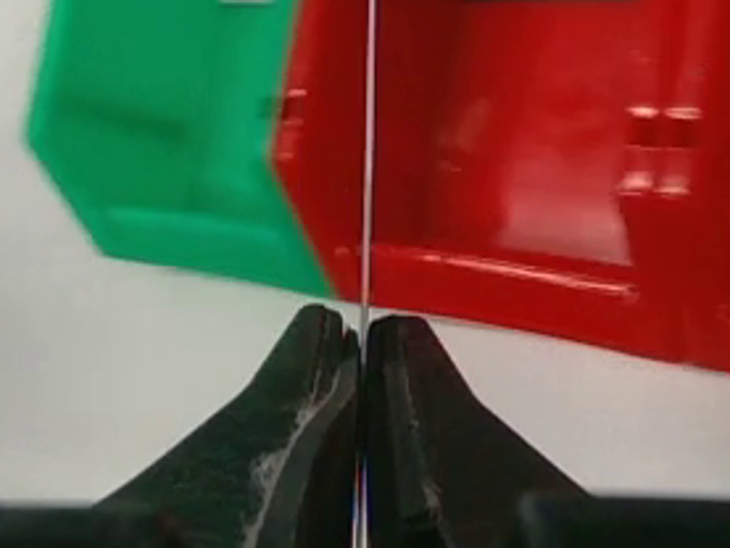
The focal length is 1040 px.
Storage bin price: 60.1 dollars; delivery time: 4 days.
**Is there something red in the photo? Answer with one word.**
Yes

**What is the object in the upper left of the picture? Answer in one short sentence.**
It is a green plastic tray or bin.

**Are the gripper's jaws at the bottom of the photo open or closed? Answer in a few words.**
Closed or nearly closed.

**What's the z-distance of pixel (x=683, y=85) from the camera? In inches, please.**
9.9 inches

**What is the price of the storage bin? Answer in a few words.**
60.1 dollars

